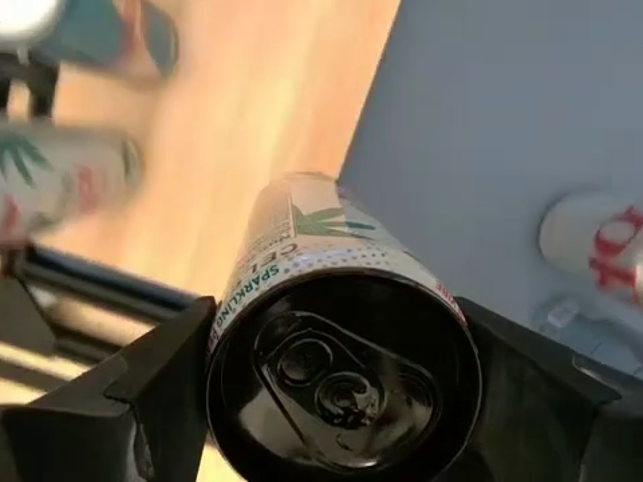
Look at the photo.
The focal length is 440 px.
point x=509, y=453/point x=524, y=68 closer to camera: Point x=509, y=453
point x=501, y=146 vs point x=458, y=391 depth delta: 23.8 cm
point x=221, y=237 depth from viewpoint: 28.8 cm
straight-line distance point x=221, y=237 to point x=410, y=343: 22.1 cm
range point x=524, y=68 to point x=509, y=453: 30.7 cm
